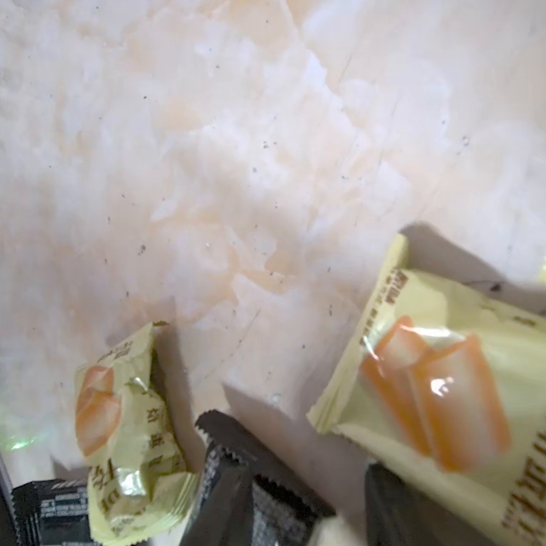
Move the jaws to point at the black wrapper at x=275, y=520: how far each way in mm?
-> 8 millimeters left; 13 millimeters down.
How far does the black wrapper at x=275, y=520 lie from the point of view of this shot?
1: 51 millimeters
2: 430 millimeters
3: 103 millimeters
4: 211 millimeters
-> 3
